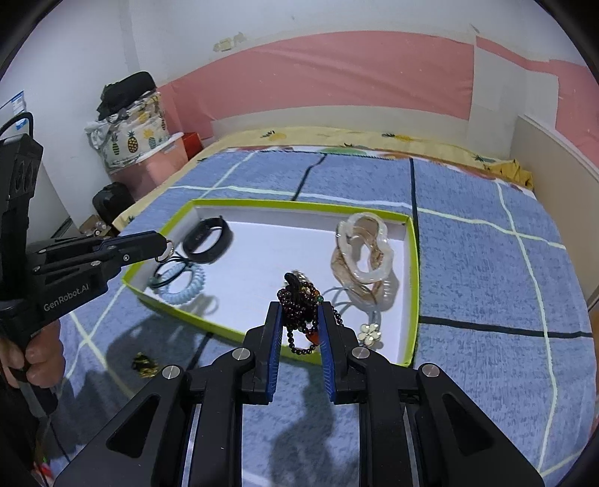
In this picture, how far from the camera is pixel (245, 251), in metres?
around 0.247 m
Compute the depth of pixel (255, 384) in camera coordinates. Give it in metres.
around 0.064 m
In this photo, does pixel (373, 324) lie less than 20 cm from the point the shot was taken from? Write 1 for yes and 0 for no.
1
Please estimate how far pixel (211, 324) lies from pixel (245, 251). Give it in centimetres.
around 10.7 cm
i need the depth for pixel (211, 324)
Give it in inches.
around 6.1 in
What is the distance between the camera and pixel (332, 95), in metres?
around 1.089 m
